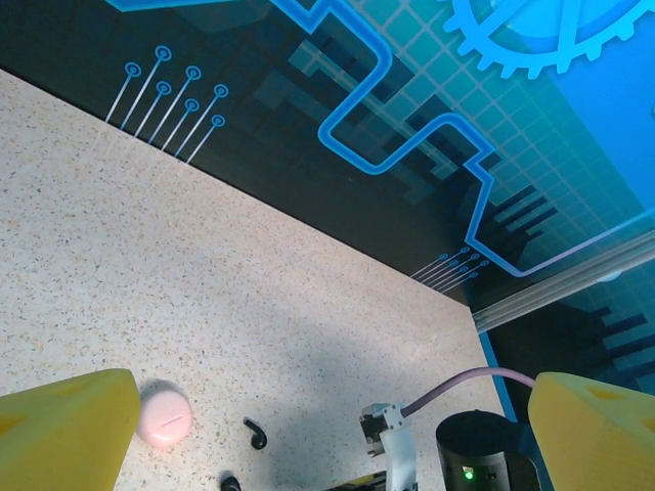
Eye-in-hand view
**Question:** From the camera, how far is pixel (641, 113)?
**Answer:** Approximately 22.2 in

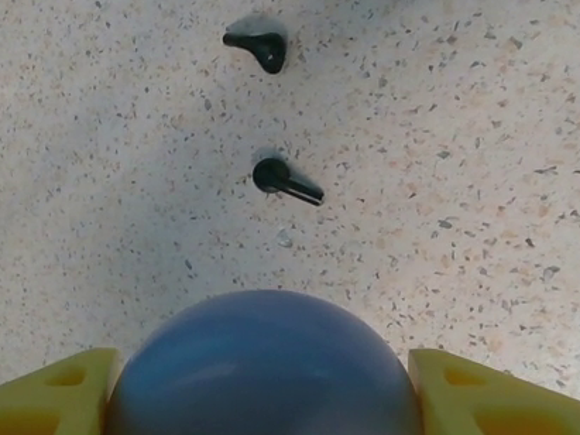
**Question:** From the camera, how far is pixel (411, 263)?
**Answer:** Approximately 8.8 in

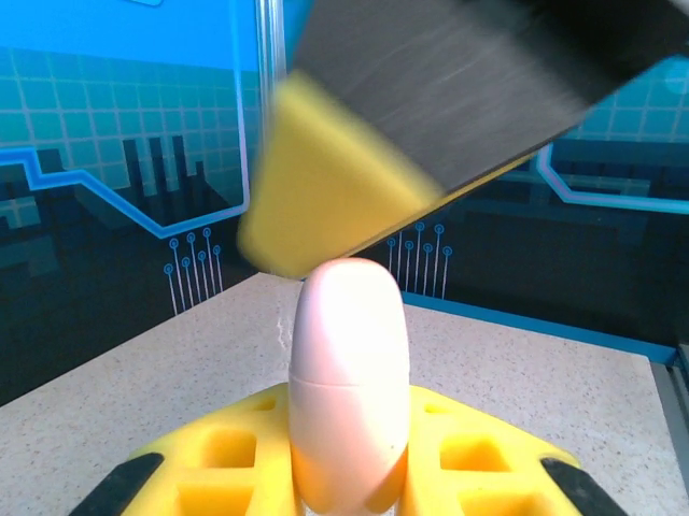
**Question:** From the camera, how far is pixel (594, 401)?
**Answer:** Approximately 19.8 in

